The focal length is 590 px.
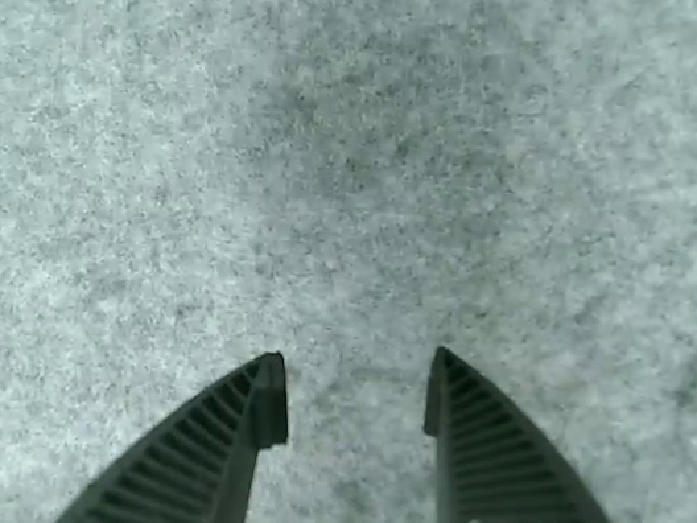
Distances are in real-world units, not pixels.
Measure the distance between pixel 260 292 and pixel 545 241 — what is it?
3.31 inches

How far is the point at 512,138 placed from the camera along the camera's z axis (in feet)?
0.559

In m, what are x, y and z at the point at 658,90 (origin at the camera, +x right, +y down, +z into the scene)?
(0.086, -0.047, 0.170)

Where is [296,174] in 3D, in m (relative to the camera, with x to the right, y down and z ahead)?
(-0.015, -0.025, 0.170)

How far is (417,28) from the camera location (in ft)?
0.543

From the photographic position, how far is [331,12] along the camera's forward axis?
0.164 meters

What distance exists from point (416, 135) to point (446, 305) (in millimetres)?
50

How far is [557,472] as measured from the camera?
0.091 meters

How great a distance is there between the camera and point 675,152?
0.173m

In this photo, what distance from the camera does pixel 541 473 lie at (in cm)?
9.1

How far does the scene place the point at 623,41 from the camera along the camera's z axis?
168mm

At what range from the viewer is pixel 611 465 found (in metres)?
0.185

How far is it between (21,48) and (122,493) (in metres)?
0.133

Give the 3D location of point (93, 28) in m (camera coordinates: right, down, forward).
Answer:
(-0.070, -0.064, 0.162)

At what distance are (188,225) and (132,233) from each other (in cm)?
1.6

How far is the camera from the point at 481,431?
101mm

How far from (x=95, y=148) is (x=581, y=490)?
0.481ft

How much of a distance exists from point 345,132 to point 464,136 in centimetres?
3.3
